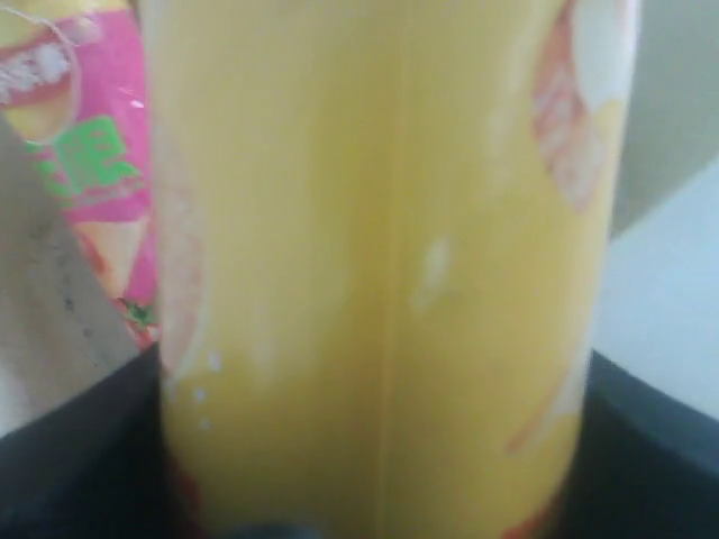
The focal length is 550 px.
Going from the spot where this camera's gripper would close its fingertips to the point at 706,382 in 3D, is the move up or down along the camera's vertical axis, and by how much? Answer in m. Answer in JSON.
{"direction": "down", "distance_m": 0.046}

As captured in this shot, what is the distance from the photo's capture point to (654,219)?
1.164 ft

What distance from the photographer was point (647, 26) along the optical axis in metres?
0.26

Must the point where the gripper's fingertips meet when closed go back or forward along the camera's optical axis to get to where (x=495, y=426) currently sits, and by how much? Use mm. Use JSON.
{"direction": "back", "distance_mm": 47}

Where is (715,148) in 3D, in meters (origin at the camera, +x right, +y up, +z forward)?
(0.205, 0.055, 0.321)

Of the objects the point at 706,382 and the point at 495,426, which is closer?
the point at 495,426

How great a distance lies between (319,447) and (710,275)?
0.34m

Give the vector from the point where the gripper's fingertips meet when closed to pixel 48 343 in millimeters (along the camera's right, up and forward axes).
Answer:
(-188, -28, 217)

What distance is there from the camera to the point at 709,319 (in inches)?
12.91

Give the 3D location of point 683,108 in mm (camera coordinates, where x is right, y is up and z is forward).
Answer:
(166, 69, 284)

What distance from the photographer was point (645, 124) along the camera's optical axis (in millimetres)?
301

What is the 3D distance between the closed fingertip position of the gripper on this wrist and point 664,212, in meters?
0.31

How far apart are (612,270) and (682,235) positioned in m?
0.05

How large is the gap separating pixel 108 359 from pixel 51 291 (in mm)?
64

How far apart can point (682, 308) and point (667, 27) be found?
0.17m

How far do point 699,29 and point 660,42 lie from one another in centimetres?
1.9

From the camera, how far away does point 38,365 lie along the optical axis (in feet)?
1.05

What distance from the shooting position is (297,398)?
0.07 metres

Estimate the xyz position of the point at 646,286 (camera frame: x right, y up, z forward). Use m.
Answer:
(0.176, -0.026, 0.339)

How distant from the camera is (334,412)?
7.2 centimetres

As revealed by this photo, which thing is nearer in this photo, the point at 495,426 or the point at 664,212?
the point at 495,426

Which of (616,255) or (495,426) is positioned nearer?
(495,426)

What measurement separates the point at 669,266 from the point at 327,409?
33.3cm

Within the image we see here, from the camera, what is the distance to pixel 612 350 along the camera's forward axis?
0.33 metres

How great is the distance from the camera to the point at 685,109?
0.28 metres
